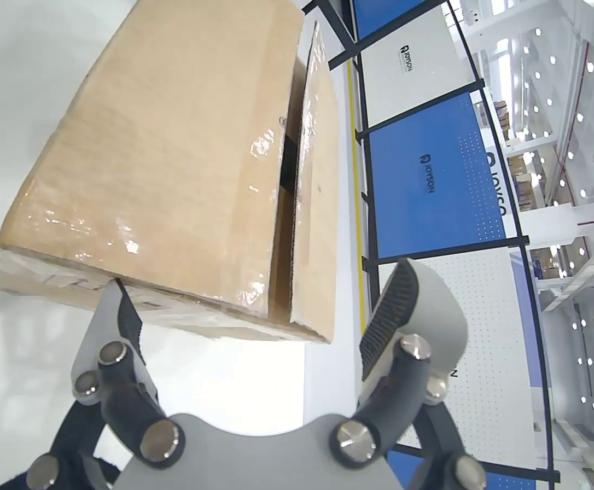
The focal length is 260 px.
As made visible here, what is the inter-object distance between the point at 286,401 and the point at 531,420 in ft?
6.697

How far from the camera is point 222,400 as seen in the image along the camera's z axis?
34.0 centimetres

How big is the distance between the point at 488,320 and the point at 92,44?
7.848ft

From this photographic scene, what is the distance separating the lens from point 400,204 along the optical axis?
250.3 centimetres

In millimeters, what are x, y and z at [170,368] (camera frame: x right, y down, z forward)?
(-147, 145, 291)

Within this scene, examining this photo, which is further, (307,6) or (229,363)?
(307,6)

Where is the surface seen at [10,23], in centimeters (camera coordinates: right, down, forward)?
(-26.9, -21.2, 20.1)

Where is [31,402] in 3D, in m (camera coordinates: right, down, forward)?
(-0.217, 0.130, 0.185)

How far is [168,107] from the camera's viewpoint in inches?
6.05

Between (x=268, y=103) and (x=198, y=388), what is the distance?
32.6 cm

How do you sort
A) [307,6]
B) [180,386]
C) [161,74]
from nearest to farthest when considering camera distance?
[161,74] → [180,386] → [307,6]

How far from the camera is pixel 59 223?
0.343 feet

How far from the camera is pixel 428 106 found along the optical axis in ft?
8.314

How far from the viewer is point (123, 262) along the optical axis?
0.120 meters

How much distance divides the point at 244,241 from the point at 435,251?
7.749 ft

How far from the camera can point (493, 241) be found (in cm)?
202.2

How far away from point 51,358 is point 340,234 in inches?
84.25

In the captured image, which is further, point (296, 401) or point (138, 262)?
point (296, 401)

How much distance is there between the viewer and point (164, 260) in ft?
0.437

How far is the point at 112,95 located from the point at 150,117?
2.1 cm

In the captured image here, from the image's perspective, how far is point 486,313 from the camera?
1944mm

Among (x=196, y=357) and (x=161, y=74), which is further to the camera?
(x=196, y=357)

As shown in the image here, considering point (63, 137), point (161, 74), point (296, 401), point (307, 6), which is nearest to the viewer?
point (63, 137)
